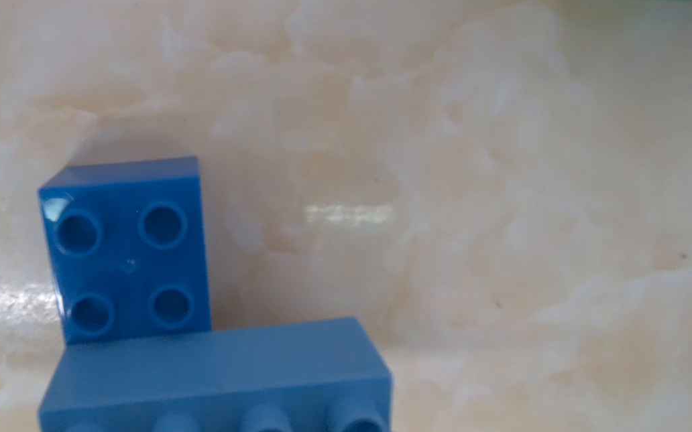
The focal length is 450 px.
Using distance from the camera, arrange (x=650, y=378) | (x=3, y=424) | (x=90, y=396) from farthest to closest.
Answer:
(x=650, y=378), (x=3, y=424), (x=90, y=396)

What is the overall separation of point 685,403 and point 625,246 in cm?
5.7

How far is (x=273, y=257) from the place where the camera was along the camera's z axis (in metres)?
0.11

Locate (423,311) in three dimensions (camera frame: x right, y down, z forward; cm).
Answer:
(1.8, 2.3, 12.6)

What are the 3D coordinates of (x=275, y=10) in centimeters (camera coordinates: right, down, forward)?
(-1.5, -4.0, 9.2)

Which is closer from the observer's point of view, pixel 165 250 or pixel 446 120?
pixel 165 250

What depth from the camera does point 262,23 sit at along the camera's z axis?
9.2cm

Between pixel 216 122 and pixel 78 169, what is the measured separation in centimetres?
3.1

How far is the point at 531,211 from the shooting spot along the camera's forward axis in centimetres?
12.7

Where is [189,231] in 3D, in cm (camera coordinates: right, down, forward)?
(-2.9, 0.3, 7.9)

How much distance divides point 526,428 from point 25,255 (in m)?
0.14

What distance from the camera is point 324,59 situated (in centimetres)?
9.9

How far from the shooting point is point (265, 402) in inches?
3.12

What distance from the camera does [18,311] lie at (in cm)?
9.0

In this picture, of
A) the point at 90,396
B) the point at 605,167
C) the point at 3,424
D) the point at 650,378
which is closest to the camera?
the point at 90,396

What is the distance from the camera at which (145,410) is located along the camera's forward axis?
0.236ft

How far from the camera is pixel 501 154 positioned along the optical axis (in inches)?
4.71

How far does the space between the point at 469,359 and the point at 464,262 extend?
27 mm

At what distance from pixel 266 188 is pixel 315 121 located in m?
0.02

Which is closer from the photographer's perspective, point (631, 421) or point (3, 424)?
point (3, 424)

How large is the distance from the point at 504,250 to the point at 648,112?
1.71 inches

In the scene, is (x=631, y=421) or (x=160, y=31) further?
(x=631, y=421)

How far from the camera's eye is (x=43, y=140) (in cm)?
8.2
